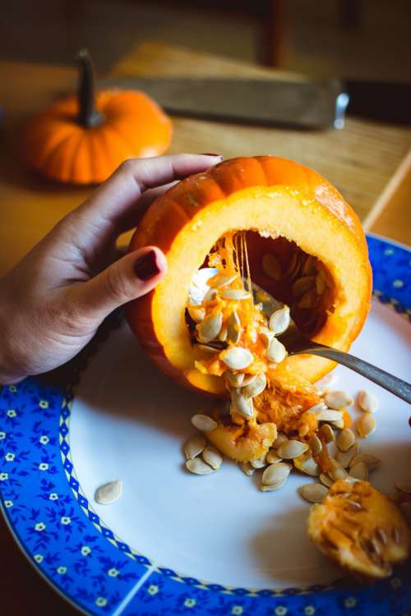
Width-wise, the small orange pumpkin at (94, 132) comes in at 4 inches.
